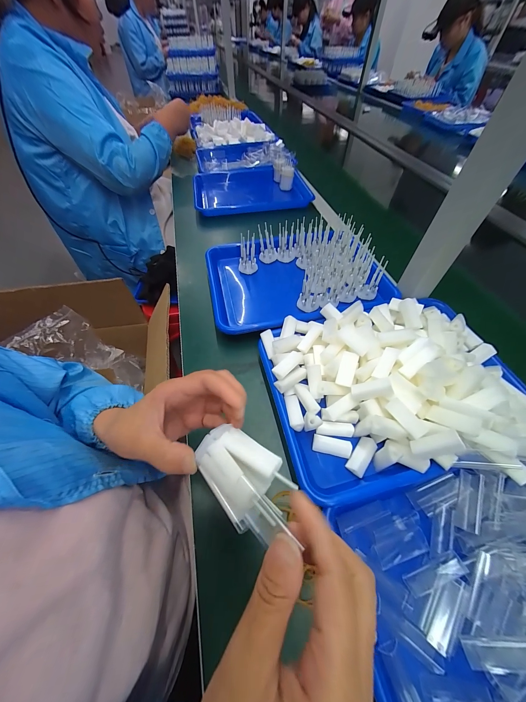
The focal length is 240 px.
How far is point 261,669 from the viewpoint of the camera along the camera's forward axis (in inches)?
4.06

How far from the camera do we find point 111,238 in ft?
3.026

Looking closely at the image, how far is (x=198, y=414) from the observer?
0.239 m

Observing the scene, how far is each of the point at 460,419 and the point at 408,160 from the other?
3.792 ft

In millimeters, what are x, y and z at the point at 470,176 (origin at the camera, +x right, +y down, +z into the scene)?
(258, -217, 302)

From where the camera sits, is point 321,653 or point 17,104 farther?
point 17,104

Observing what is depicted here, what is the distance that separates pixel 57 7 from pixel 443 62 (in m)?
2.217

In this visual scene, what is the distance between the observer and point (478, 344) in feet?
1.189

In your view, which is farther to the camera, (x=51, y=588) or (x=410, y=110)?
(x=410, y=110)

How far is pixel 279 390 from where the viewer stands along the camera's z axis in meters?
0.324

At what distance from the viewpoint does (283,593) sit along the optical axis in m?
0.118

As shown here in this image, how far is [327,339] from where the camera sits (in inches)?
13.33

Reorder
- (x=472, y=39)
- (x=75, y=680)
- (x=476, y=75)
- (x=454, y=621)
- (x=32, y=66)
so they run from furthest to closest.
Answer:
(x=476, y=75), (x=472, y=39), (x=32, y=66), (x=454, y=621), (x=75, y=680)

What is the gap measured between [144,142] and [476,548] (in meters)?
1.194

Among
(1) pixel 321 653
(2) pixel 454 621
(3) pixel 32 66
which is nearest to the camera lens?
(1) pixel 321 653

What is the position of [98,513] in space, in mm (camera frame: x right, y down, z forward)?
(-145, 143, 214)

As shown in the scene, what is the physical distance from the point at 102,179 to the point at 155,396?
896mm

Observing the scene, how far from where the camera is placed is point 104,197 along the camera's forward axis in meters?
0.841

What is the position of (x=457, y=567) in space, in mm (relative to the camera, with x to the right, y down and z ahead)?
(182, 202, 227)

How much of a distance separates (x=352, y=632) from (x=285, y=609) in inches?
1.19

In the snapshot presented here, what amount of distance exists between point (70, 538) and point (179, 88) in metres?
2.400

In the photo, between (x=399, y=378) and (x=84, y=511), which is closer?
(x=84, y=511)

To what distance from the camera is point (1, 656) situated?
0.443ft
